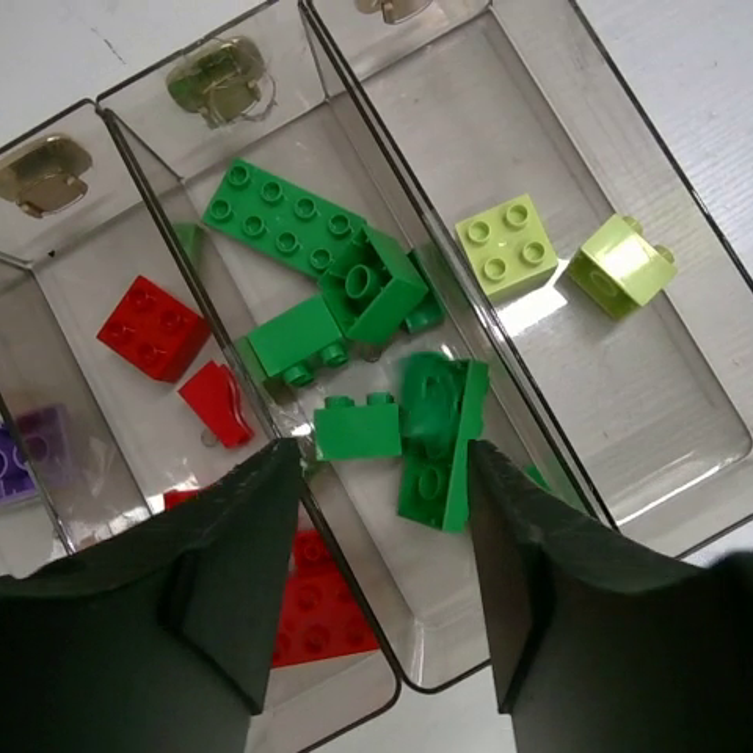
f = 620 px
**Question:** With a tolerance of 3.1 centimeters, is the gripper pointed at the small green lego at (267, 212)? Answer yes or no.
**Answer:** No

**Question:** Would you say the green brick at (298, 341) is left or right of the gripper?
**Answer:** Left

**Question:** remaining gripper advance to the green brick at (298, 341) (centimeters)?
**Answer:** 7 centimeters

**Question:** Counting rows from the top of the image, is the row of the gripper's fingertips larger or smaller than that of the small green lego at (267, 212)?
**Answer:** Larger

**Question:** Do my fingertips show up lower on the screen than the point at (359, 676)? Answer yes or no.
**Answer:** No

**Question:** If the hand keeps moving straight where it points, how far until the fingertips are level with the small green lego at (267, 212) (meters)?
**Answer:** 0.13 meters

